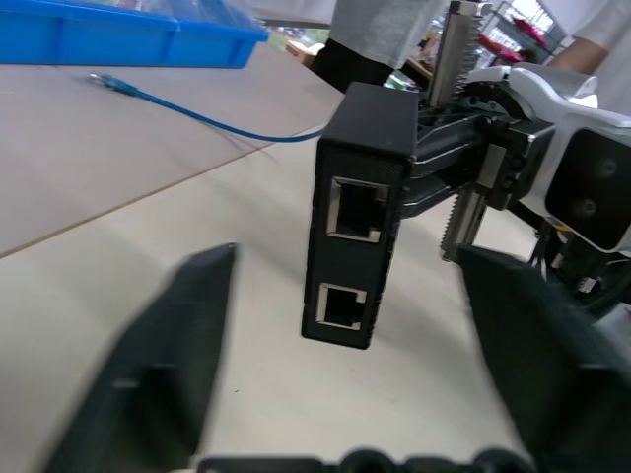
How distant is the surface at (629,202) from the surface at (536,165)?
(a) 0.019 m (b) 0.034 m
b

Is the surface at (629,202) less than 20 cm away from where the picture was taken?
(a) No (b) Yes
b

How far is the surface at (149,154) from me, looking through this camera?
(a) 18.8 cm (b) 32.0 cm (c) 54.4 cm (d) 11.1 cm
b

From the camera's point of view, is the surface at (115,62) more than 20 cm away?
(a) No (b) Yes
b

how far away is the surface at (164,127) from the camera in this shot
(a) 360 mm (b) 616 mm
a

